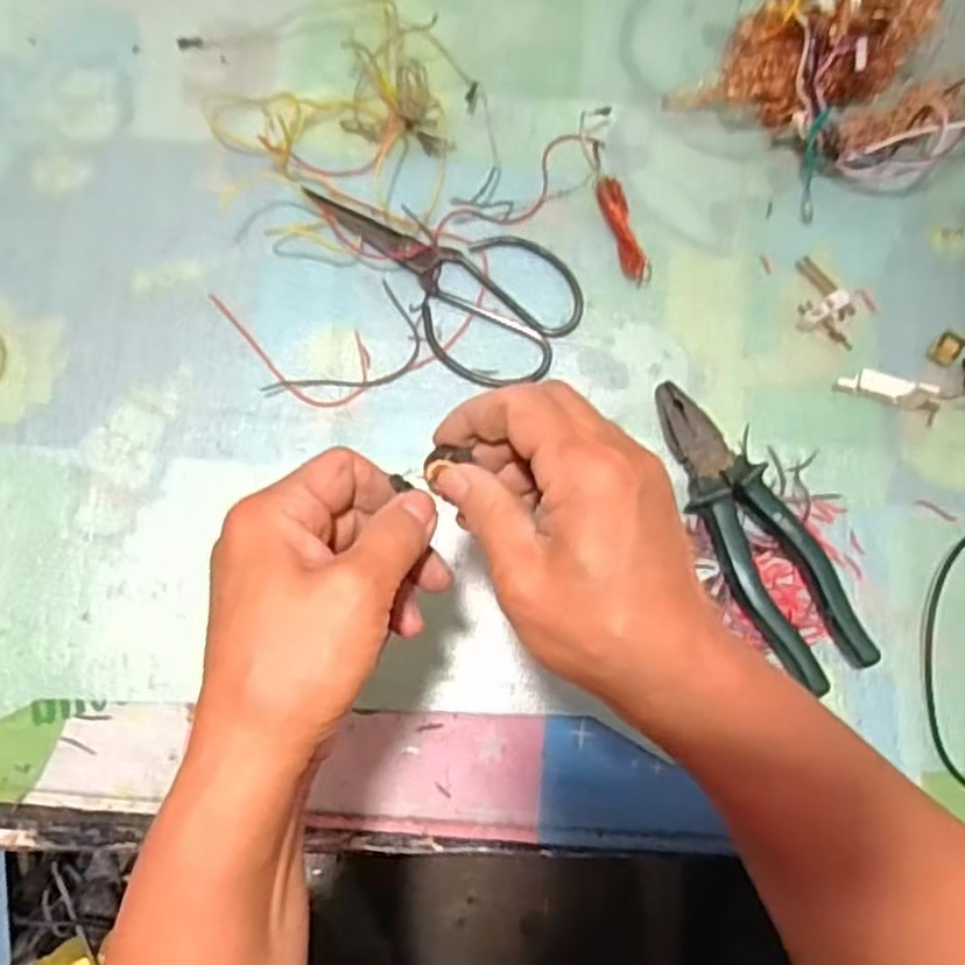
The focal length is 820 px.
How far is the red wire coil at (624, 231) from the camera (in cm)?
54.1
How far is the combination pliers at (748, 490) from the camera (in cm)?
48.5
